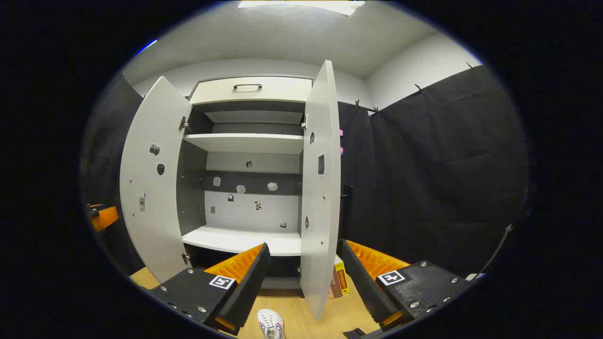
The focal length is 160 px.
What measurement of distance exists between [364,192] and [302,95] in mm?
705

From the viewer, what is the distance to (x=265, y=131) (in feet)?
2.485

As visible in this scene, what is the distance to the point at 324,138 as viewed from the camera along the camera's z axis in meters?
0.270

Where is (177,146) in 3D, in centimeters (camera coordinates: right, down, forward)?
(-46.8, -11.5, 40.4)

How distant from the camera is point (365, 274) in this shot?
77 mm

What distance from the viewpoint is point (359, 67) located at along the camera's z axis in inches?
59.21

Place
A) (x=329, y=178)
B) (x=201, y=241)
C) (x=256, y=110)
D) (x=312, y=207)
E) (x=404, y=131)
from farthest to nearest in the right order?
1. (x=404, y=131)
2. (x=256, y=110)
3. (x=201, y=241)
4. (x=312, y=207)
5. (x=329, y=178)

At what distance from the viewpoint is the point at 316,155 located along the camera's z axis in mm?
319

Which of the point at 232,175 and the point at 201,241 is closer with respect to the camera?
the point at 201,241

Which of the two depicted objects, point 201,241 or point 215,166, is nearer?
point 201,241

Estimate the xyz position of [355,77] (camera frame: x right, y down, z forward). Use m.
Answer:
(0.760, -1.551, 1.629)

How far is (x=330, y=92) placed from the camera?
0.244 m

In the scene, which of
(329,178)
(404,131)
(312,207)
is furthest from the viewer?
(404,131)

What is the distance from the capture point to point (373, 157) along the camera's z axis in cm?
90.8

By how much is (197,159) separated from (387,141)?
1168mm

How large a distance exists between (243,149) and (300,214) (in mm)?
441

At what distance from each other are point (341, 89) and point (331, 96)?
5.491ft

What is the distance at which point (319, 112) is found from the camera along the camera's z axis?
0.313 m

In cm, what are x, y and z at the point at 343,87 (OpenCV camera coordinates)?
(50.9, -121.1, 153.2)

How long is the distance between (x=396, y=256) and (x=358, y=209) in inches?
18.26

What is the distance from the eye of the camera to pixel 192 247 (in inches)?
17.51

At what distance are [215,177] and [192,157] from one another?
18.5 centimetres

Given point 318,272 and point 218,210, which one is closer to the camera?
point 318,272
